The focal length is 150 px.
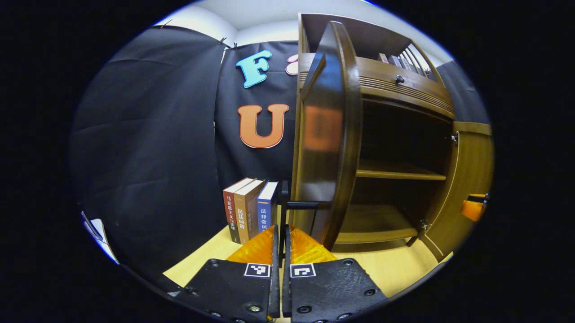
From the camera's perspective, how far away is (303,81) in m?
0.290

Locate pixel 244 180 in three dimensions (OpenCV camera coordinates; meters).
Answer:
(-0.148, 0.067, 0.484)

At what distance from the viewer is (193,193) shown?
63.5 centimetres

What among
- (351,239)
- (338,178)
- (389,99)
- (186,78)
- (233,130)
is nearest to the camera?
(338,178)

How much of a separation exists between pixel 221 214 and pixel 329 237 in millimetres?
883

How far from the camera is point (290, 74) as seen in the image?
699mm

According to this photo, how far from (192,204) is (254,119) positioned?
64.5cm

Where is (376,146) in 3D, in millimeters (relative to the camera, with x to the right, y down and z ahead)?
(413, -88, 566)

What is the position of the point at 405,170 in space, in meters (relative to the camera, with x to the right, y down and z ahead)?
(0.358, 0.024, 0.322)

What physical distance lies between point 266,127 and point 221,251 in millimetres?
722

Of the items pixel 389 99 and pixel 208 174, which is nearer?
pixel 389 99

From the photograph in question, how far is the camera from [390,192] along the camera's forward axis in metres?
0.587

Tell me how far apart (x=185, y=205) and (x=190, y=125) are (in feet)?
1.539

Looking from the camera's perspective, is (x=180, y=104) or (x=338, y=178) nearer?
(x=338, y=178)

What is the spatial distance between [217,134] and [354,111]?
0.876 m

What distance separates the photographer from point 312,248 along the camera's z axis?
0.090 m

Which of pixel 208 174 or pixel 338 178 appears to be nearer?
pixel 338 178

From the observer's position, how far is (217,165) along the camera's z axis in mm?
841

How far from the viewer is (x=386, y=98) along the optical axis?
252 mm

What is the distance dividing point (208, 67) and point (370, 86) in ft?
2.879

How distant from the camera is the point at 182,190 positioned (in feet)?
1.874

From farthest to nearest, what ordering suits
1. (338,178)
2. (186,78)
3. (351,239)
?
(186,78)
(351,239)
(338,178)

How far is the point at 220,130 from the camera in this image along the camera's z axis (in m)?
0.792
